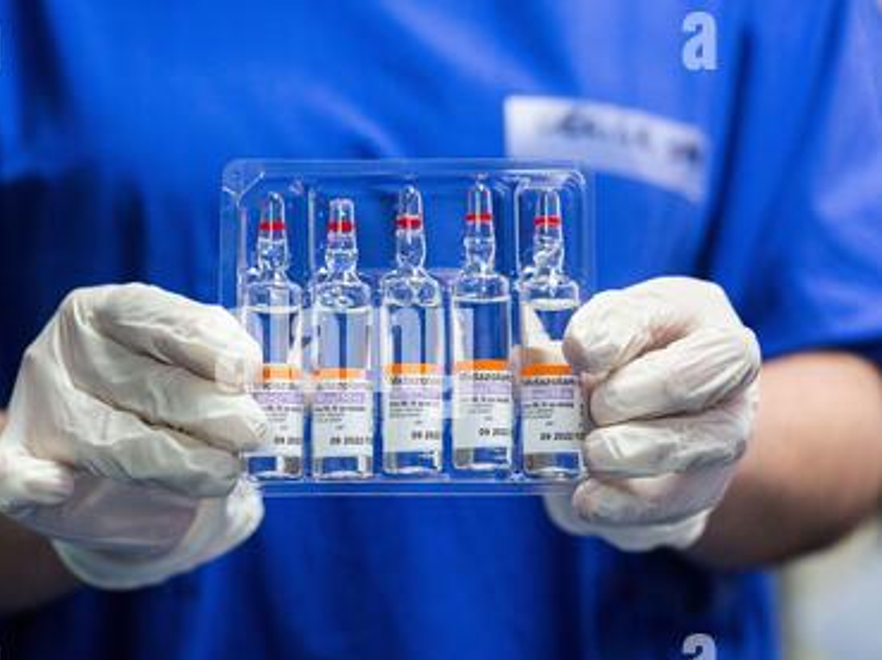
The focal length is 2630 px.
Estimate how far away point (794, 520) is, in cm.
86.7
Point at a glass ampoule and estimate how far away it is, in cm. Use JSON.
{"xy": [548, 355], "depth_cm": 75.4}
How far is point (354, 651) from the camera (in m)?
0.854
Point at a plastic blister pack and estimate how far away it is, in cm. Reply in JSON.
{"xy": [412, 319], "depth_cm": 77.8}
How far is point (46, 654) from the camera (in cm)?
87.1
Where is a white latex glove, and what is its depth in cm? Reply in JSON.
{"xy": [127, 436], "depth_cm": 75.0}
